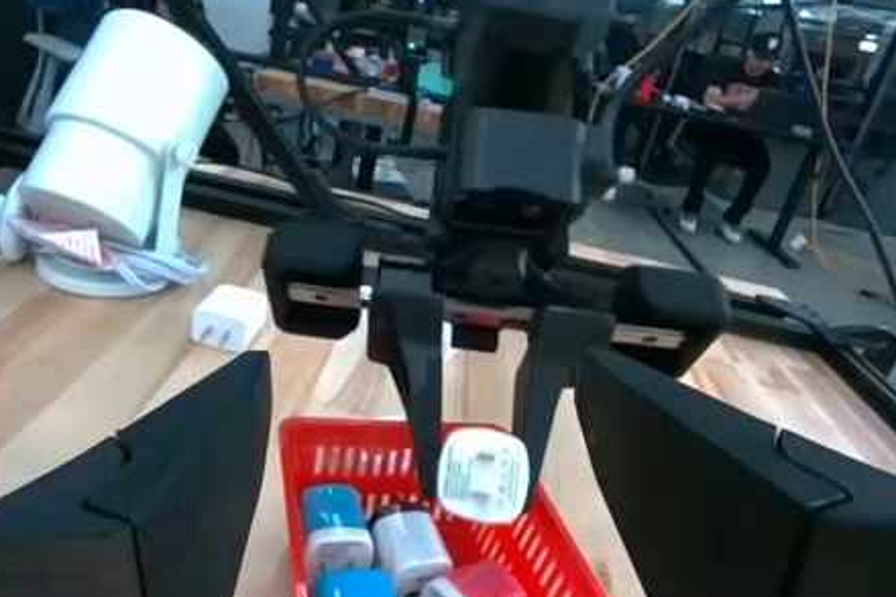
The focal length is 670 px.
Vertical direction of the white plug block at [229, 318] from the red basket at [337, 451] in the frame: up
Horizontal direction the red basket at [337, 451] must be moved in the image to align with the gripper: right.
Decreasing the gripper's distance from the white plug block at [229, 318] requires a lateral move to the left.
